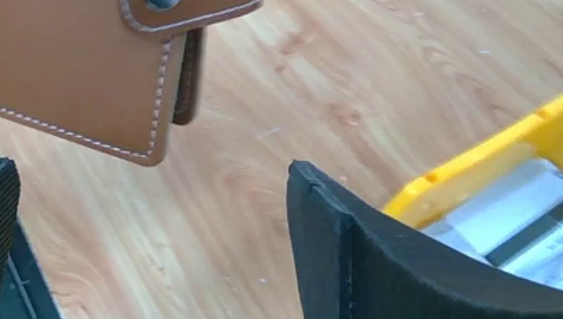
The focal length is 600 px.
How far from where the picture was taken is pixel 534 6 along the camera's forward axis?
0.564m

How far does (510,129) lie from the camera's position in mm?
412

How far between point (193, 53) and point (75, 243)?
0.338 meters

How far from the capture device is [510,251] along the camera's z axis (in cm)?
43.5

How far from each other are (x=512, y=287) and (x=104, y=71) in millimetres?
109

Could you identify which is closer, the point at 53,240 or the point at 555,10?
the point at 53,240

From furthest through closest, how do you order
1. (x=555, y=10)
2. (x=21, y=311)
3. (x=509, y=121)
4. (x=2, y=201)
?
(x=555, y=10)
(x=509, y=121)
(x=21, y=311)
(x=2, y=201)

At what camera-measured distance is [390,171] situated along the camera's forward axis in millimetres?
485

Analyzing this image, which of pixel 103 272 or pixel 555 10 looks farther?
pixel 555 10

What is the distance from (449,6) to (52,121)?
475 millimetres

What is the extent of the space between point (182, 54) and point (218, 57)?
397 mm

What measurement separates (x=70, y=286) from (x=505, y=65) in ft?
1.301

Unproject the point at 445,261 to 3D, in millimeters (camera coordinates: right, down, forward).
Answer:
(23, 14, 93)

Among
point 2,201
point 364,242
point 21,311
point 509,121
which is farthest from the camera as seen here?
point 509,121

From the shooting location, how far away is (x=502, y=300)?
2.80 inches

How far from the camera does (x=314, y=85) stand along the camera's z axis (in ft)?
1.715

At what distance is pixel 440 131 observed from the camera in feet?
1.650

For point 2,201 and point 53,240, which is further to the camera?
point 53,240

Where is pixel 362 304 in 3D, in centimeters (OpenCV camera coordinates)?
(1.1, 2.1, 9.5)

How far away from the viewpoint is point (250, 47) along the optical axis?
543 millimetres

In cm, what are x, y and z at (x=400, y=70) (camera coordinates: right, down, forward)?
(9.9, -7.8, 53.2)

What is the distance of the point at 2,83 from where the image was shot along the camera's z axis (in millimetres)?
163
